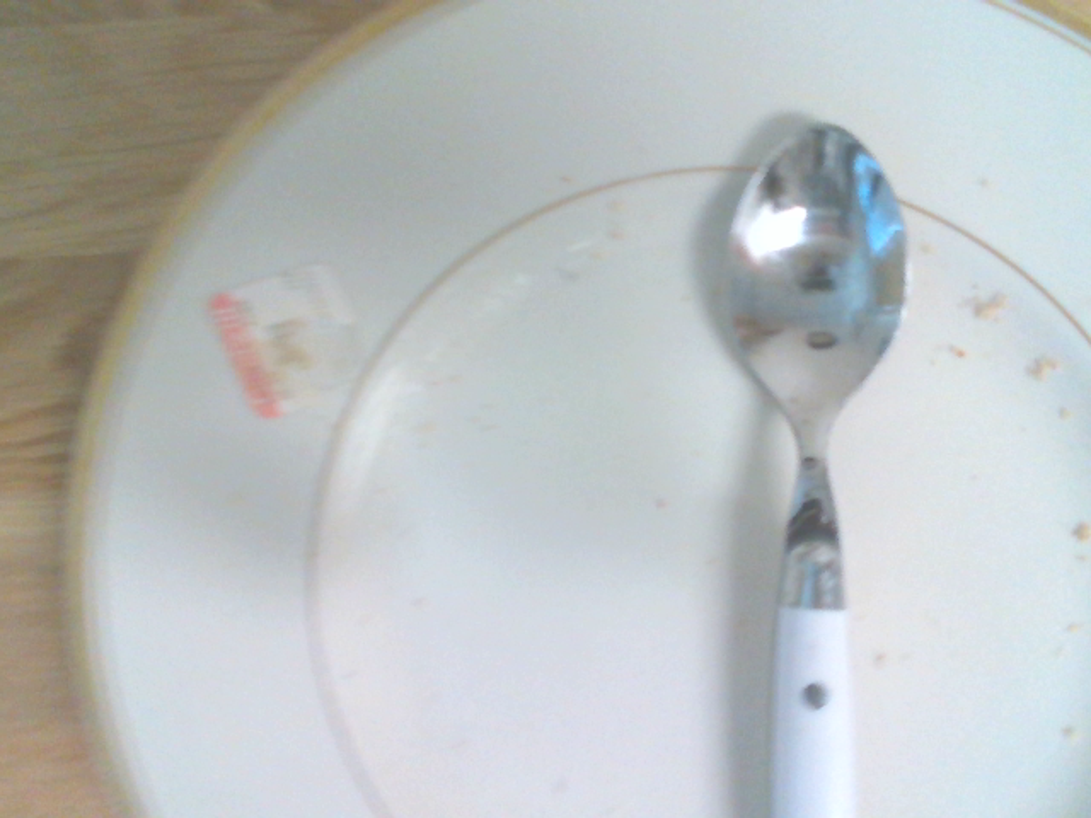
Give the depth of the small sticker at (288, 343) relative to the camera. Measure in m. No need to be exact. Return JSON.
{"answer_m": 0.22}
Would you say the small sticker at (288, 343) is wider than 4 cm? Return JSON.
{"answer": false}
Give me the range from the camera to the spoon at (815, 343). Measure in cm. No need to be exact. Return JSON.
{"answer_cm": 21}
